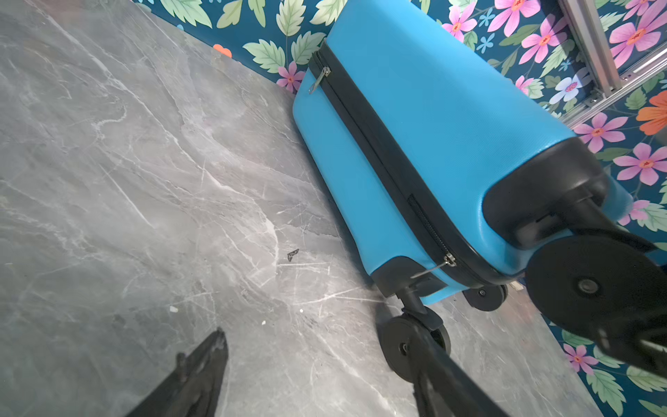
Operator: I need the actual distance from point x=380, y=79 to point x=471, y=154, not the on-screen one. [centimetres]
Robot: 12.3
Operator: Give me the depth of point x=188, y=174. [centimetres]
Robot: 23.8
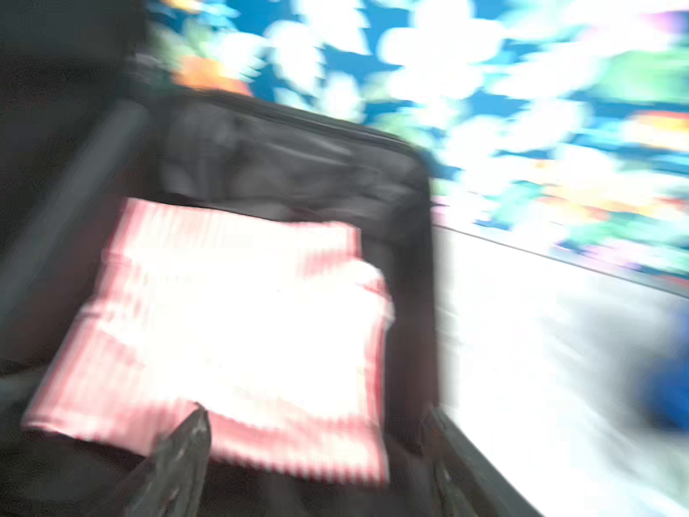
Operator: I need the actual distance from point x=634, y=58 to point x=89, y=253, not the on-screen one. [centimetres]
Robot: 51.0
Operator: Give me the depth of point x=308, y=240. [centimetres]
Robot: 33.5
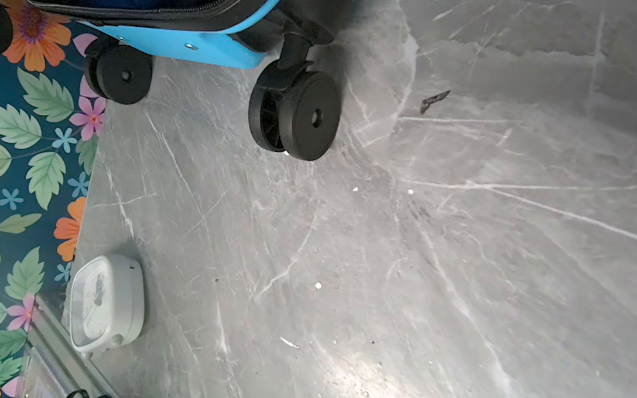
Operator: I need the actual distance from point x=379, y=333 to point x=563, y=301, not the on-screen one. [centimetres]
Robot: 10.6
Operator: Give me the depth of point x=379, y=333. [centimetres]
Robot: 27.4
